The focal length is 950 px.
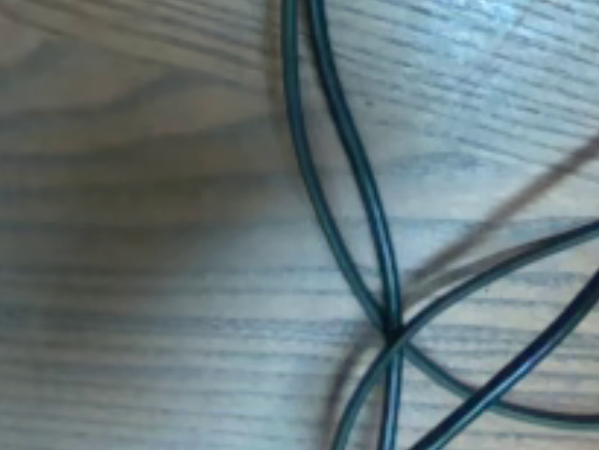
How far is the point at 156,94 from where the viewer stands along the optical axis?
266mm

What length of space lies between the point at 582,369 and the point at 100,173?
0.509 ft

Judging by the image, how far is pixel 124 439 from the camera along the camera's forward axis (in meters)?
0.293

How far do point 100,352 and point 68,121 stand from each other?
0.066 meters

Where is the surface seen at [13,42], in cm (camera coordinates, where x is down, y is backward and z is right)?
(-4.7, -26.2, -7.2)

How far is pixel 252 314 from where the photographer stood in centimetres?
28.4

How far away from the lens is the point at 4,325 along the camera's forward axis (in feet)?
0.927

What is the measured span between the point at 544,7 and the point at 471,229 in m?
0.068

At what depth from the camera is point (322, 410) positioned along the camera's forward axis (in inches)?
11.52

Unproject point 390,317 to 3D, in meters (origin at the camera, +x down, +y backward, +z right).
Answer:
(0.027, -0.283, 0.027)

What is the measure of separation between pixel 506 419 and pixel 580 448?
28 mm

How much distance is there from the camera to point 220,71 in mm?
264

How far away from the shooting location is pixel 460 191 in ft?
0.902

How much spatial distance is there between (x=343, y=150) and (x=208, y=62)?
4.3 centimetres

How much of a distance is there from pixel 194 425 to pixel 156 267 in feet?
0.163

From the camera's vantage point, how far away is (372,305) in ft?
0.925

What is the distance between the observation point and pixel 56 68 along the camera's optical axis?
10.38 inches

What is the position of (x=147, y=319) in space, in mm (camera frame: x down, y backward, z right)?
(27, -283, -41)
